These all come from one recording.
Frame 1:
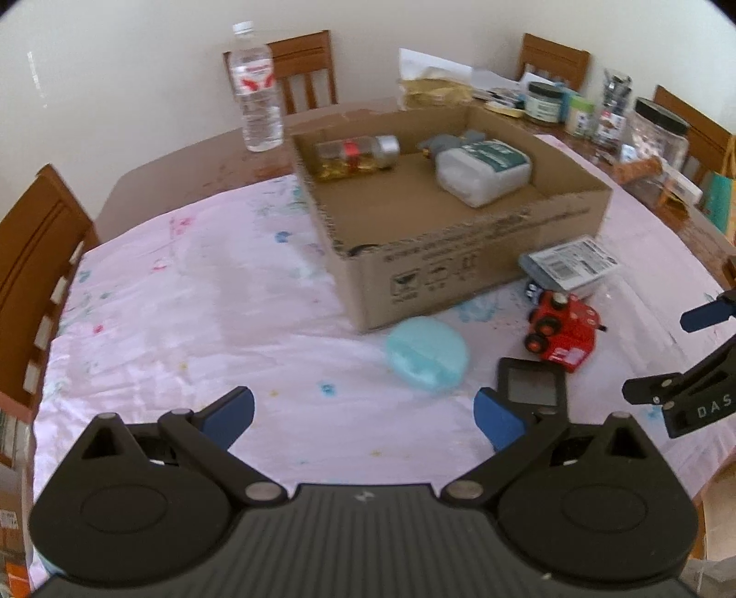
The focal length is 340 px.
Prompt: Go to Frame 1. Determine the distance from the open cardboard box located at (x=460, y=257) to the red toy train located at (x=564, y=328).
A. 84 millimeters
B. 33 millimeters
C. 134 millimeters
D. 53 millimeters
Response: A.

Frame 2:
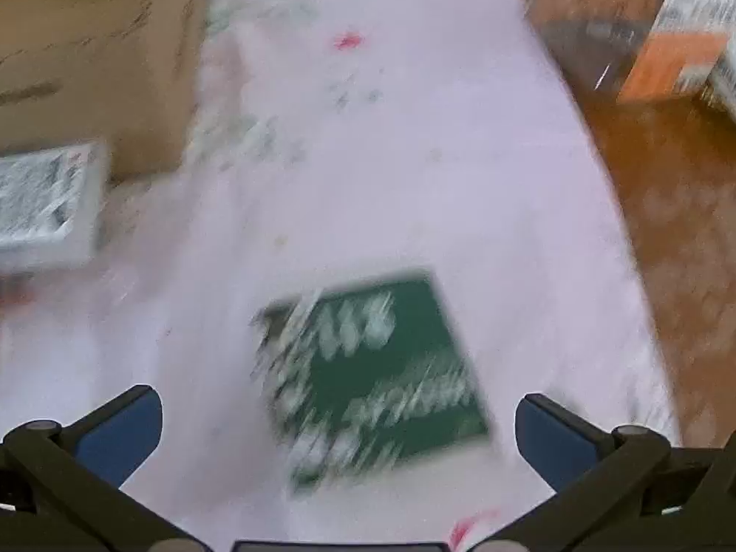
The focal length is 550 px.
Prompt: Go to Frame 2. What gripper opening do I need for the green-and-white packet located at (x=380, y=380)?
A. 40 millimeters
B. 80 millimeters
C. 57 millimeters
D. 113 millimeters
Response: C.

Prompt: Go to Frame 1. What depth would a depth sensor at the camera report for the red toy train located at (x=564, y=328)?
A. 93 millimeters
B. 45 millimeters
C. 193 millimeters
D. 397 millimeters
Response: C.

